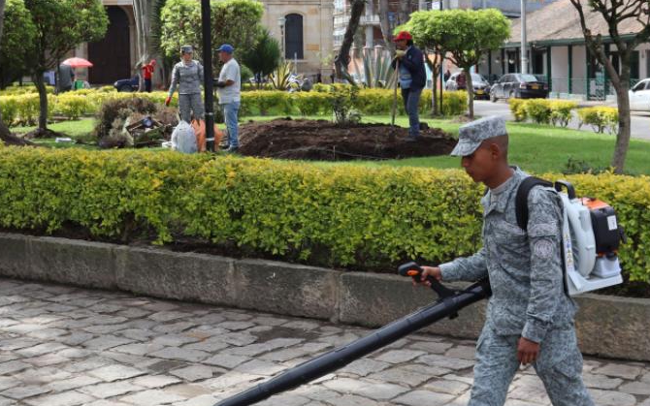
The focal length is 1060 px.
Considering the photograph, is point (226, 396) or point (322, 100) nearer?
point (226, 396)

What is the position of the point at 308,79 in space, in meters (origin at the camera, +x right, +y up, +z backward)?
(-0.75, 5.47, -46.74)

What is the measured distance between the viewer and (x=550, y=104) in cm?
2304

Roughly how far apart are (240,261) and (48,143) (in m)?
10.9

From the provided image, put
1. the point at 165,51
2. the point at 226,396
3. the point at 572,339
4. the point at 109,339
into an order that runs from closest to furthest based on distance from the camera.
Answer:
the point at 572,339 → the point at 226,396 → the point at 109,339 → the point at 165,51

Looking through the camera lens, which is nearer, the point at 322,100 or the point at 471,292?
the point at 471,292

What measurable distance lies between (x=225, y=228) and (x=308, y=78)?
42495 mm

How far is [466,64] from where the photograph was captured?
24.0 metres

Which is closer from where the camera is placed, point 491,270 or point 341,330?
point 491,270

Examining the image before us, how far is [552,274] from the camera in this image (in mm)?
3753

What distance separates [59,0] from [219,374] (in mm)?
14610

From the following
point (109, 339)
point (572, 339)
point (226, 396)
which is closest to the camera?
point (572, 339)

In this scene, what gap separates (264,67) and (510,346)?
1476 inches

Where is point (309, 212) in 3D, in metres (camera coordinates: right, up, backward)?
(-0.10, -0.06, -6.96)

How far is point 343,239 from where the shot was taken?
6.87 meters

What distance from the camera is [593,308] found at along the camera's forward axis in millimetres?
5953

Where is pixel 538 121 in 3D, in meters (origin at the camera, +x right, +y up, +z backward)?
(4.63, 1.78, -23.14)

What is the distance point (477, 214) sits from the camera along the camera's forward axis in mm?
6422

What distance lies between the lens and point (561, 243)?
380cm

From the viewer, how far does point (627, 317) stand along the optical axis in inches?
231

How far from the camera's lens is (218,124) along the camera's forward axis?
18.2m

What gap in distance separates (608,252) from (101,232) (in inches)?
193

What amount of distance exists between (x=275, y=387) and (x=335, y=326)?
2.87 metres
